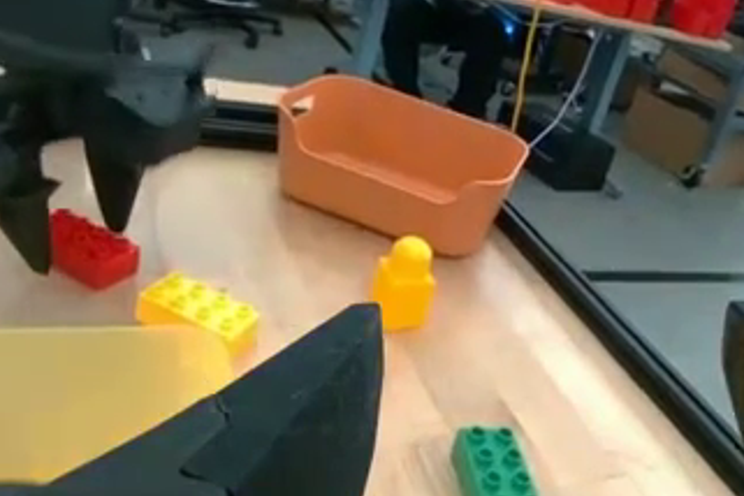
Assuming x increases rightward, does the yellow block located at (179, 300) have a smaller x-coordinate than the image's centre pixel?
Yes.
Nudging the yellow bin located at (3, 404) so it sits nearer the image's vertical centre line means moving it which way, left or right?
Right.
